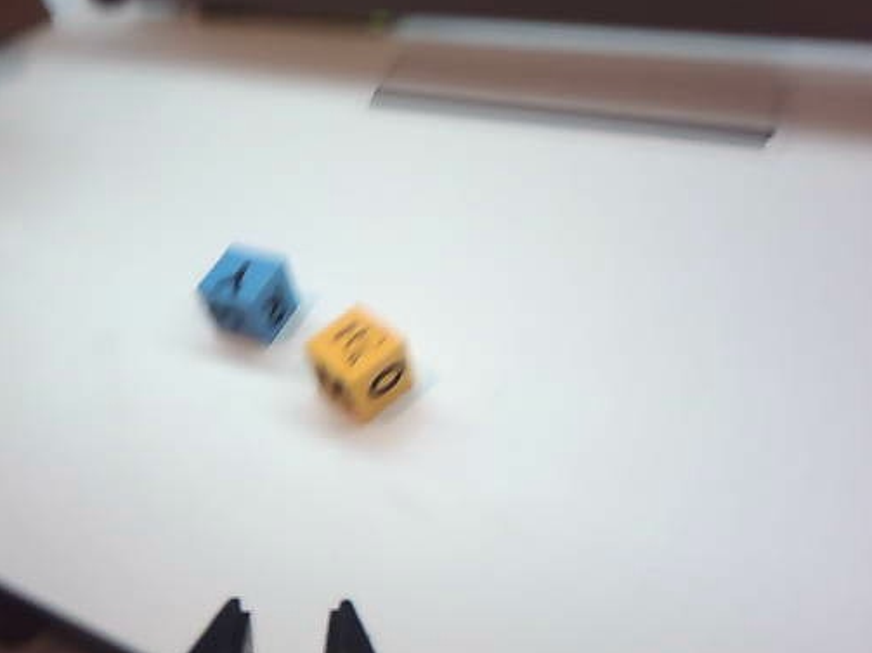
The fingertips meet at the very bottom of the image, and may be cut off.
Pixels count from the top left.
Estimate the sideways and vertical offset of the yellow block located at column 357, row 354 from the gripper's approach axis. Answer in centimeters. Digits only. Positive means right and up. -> (-0.4, -20.3)
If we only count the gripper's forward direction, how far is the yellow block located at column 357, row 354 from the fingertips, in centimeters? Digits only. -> 36.6
